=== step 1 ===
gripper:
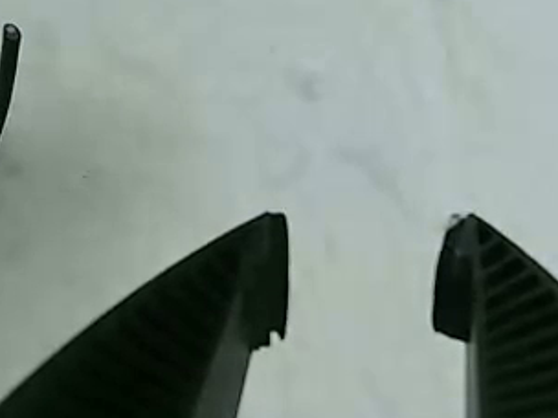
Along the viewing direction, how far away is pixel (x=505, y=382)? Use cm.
About 9.7 cm from the camera.
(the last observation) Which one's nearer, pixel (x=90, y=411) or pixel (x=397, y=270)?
Closer: pixel (x=90, y=411)
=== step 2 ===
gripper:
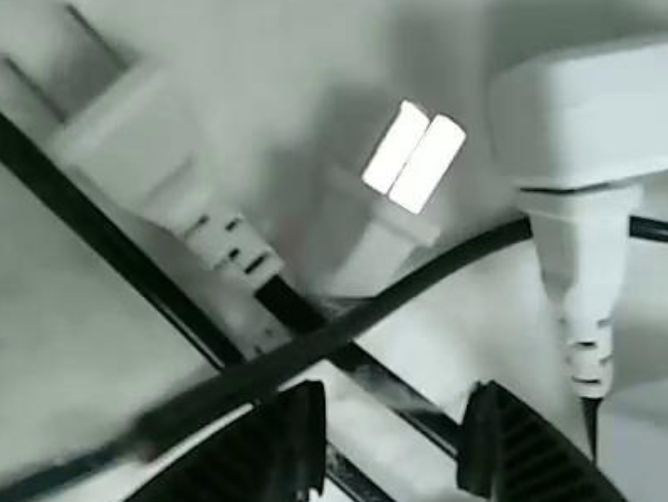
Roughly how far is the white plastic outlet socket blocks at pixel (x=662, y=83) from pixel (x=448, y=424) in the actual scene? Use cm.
~7.0 cm
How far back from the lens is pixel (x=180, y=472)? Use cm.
It's roughly 10.8 cm from the lens.
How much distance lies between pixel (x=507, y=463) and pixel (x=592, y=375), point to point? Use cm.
I get 3.3 cm.
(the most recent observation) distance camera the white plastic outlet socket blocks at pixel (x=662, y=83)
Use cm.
Depth: 11.8 cm.
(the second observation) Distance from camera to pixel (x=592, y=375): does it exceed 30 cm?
no
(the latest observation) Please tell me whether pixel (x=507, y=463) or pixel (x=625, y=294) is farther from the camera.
Pixel (x=625, y=294) is further away.
